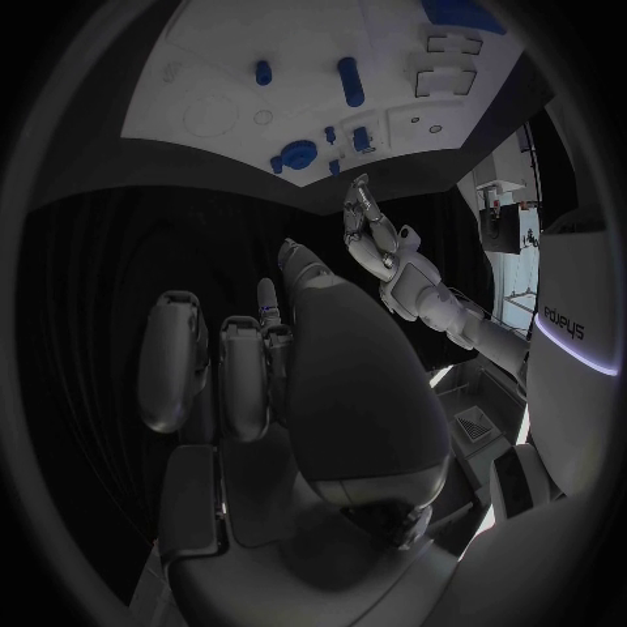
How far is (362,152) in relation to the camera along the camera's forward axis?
269 mm

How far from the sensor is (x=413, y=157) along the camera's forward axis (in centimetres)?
29.9

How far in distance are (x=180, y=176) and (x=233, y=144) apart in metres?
0.108

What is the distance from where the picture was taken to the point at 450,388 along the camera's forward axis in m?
2.344

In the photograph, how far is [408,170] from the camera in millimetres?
373

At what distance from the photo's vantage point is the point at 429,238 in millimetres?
1091

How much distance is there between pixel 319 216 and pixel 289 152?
631mm

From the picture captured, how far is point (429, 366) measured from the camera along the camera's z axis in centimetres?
121.1

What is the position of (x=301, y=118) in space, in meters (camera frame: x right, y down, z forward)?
(-0.012, -0.205, 0.176)

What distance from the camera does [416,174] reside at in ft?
1.298

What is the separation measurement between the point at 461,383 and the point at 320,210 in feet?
11.011

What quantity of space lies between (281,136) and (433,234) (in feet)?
4.379

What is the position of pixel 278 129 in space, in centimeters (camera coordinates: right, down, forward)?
(-4.3, -20.3, 19.0)

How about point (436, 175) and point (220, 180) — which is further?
point (436, 175)

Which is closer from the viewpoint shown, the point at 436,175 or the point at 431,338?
the point at 436,175

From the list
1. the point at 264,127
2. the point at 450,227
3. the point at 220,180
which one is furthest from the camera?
the point at 450,227

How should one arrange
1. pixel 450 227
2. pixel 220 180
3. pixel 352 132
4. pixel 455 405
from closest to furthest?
pixel 352 132 → pixel 220 180 → pixel 450 227 → pixel 455 405

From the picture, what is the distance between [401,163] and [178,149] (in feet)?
1.492

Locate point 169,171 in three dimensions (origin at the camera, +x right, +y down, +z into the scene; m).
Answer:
(-0.216, -0.172, 0.182)

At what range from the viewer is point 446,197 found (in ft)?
3.304

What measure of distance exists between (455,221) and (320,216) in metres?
1.125

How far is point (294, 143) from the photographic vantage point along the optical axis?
0.743ft

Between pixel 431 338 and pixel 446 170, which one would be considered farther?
pixel 431 338
